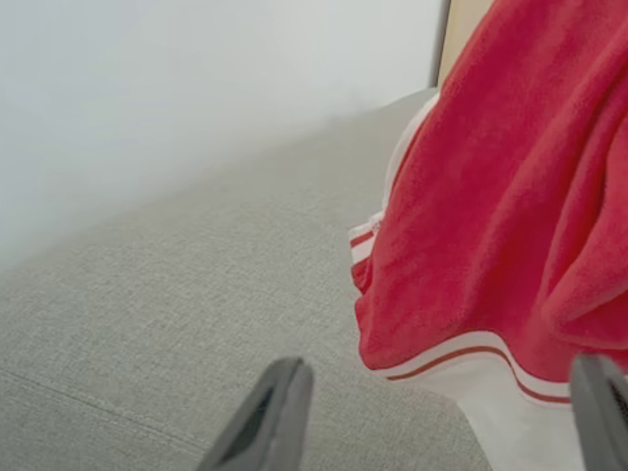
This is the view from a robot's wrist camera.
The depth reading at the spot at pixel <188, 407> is thirty-nine centimetres.
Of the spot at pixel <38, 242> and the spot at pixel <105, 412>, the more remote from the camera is the spot at pixel <38, 242>.
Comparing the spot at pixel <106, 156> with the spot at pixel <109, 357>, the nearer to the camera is the spot at pixel <109, 357>.
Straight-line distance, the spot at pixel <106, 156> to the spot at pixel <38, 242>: twelve centimetres.
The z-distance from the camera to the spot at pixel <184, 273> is forty-nine centimetres.
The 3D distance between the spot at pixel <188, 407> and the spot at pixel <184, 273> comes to twelve centimetres.
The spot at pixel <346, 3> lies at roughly one hundred thirteen centimetres from the camera.
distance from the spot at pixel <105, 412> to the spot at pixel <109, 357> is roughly four centimetres
